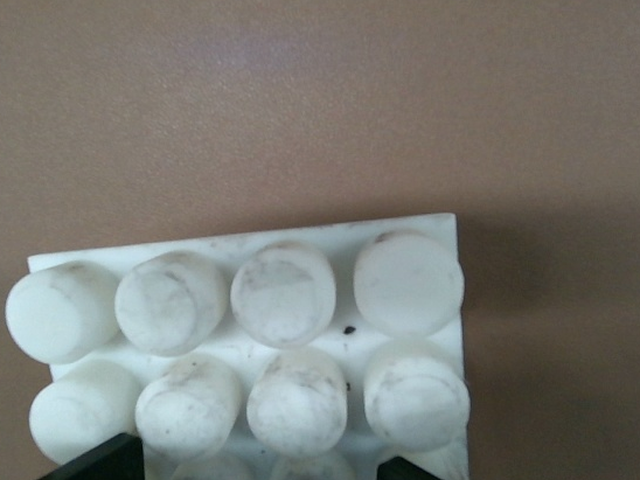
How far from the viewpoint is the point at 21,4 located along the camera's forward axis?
0.138 meters

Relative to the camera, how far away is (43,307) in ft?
0.398

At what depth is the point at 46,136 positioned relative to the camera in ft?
0.467

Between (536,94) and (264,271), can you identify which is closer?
(264,271)

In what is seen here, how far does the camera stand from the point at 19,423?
0.155 meters

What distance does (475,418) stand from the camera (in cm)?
14.4

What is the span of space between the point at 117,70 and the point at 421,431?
13.7 centimetres

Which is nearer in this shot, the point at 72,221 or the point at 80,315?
the point at 80,315

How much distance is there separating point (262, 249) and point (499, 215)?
0.235 feet

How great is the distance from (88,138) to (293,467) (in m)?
0.119

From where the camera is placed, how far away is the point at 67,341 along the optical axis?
0.402 feet

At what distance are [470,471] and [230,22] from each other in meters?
0.159

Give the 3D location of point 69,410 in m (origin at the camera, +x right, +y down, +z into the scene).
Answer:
(-0.071, 0.048, 0.123)

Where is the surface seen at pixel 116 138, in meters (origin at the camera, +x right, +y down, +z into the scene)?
(-0.065, -0.032, 0.141)

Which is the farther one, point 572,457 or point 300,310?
point 572,457

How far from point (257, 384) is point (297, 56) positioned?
0.095 metres

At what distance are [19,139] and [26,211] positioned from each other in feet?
0.077

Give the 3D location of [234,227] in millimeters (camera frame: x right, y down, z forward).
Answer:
(-27, -4, 142)

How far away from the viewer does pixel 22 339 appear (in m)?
0.123

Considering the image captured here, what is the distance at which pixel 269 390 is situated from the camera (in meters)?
0.118

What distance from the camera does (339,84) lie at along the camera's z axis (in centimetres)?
13.5
